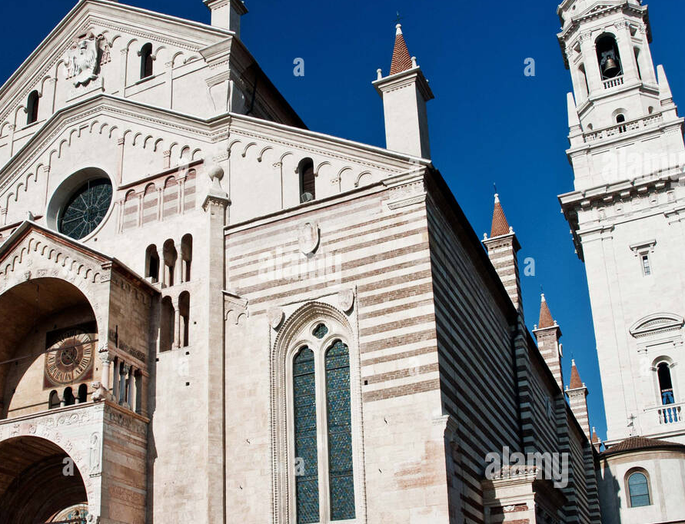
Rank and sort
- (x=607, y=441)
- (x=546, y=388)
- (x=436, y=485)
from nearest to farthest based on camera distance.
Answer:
(x=436, y=485)
(x=546, y=388)
(x=607, y=441)

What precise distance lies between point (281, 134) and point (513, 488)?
10.2 metres

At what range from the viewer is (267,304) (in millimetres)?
19799

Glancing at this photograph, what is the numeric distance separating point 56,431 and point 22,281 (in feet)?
14.7

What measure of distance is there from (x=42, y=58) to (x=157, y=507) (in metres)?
15.5

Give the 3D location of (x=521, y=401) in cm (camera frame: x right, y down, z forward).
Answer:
(571, 446, 2684)

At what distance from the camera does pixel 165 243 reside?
70.3 ft

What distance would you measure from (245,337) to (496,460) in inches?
280

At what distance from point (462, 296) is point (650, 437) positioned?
25396 mm

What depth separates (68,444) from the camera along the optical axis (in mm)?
17990

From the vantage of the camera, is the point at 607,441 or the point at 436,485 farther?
the point at 607,441

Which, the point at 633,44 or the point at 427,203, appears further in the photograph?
the point at 633,44

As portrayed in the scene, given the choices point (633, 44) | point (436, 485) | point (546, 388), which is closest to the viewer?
point (436, 485)

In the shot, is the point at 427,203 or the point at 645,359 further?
the point at 645,359

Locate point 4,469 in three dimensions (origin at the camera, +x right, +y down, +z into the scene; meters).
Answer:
(-8.30, 5.10, 19.93)

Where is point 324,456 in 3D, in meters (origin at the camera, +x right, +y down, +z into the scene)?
(-0.39, 4.25, 18.06)

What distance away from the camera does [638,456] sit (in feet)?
122

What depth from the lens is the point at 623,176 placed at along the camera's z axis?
47941 mm

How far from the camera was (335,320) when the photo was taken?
62.8ft

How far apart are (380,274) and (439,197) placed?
2.73m

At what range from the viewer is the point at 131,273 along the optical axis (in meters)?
20.1

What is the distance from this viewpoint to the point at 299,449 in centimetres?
1846

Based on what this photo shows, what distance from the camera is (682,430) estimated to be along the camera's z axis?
41608mm
